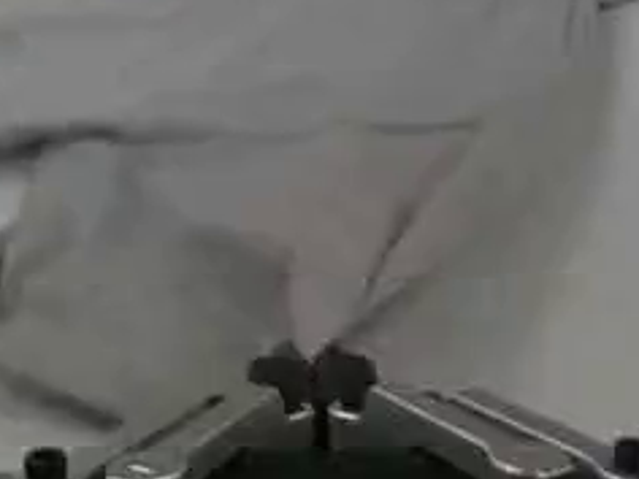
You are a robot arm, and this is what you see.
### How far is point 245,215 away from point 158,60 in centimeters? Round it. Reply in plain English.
It's about 12cm.

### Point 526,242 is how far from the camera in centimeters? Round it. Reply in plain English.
29cm.

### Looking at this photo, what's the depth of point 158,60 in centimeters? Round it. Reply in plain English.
It's about 37cm away.

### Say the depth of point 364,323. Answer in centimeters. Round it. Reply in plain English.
27cm from the camera.

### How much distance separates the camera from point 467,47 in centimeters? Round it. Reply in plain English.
I'd estimate 36cm.

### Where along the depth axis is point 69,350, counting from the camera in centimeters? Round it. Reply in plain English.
26cm.

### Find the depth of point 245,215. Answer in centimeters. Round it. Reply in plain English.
That's 29cm.

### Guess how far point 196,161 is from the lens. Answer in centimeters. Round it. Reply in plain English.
About 31cm.

